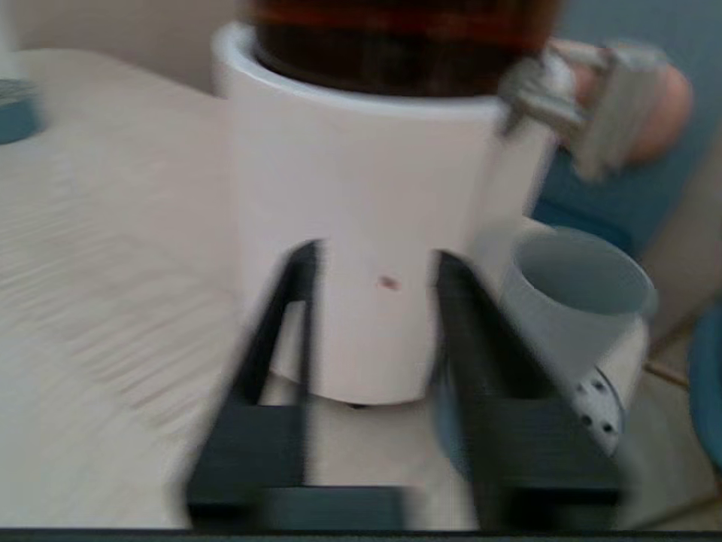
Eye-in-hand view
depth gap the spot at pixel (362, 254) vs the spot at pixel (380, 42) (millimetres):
50
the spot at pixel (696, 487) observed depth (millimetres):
1180
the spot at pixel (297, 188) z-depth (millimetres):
261
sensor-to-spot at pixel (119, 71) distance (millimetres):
887
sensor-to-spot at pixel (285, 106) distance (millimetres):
236
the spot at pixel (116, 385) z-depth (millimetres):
371
